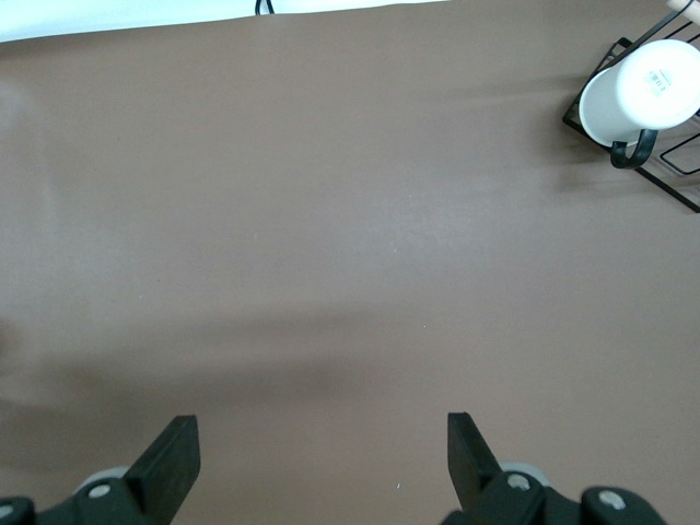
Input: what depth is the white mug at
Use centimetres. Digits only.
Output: 41.6
